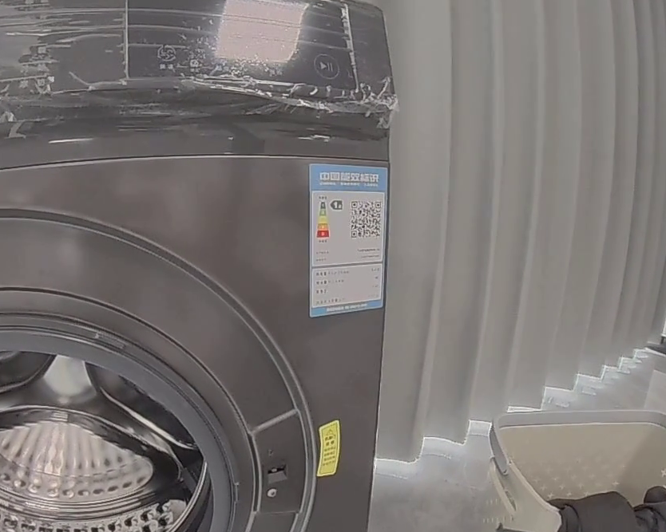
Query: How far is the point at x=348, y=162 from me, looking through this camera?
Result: About 30 cm
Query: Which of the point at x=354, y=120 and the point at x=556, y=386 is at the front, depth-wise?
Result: The point at x=354, y=120
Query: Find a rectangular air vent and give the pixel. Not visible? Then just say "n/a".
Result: n/a
